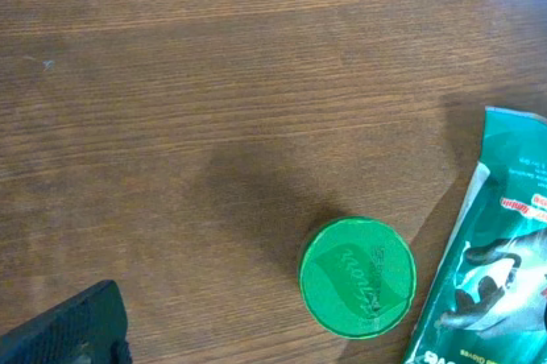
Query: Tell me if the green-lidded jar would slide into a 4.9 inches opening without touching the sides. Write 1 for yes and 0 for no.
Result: 1
